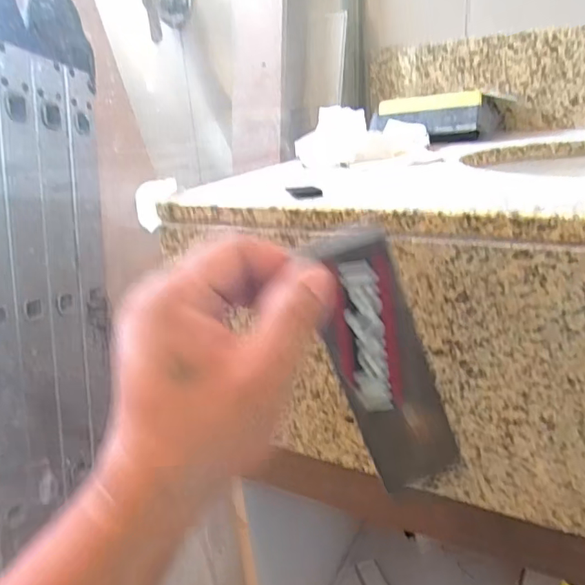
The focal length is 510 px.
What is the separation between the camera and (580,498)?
15.28 inches

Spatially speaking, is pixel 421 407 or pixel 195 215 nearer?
pixel 421 407

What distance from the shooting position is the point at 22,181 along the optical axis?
72.2 cm

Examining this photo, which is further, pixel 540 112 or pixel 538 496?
pixel 540 112

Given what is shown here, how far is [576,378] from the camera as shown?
0.359 m

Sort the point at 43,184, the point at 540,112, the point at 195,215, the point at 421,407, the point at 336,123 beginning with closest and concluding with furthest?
1. the point at 421,407
2. the point at 195,215
3. the point at 336,123
4. the point at 43,184
5. the point at 540,112

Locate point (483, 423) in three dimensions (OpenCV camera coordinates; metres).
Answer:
(0.152, 0.105, 0.407)

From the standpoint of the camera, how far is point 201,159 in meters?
1.212

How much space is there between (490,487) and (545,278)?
0.188m

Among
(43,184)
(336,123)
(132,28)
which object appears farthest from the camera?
(132,28)

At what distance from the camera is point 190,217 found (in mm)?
483

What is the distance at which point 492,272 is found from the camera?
0.362 meters

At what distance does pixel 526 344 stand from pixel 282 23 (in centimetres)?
72.9

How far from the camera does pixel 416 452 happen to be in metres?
0.248

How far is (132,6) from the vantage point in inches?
40.28

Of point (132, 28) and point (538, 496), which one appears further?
point (132, 28)

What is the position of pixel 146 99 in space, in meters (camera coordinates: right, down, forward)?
(-0.319, -0.420, 1.112)

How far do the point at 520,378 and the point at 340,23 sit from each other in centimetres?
72.4

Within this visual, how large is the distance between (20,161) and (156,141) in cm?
47.0

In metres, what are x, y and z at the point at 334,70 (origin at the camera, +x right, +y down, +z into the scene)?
(0.075, -0.393, 0.904)

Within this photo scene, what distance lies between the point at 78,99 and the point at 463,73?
0.635 metres

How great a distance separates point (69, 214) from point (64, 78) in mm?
204

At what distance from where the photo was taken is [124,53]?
3.452ft
